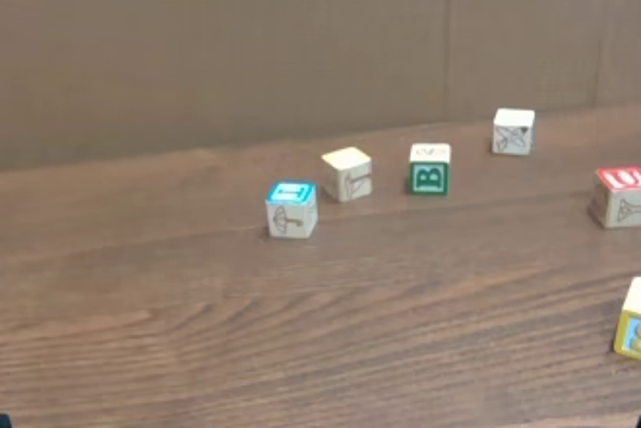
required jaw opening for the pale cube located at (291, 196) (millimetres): 35
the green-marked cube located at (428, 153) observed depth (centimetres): 49.4
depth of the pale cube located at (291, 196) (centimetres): 45.4
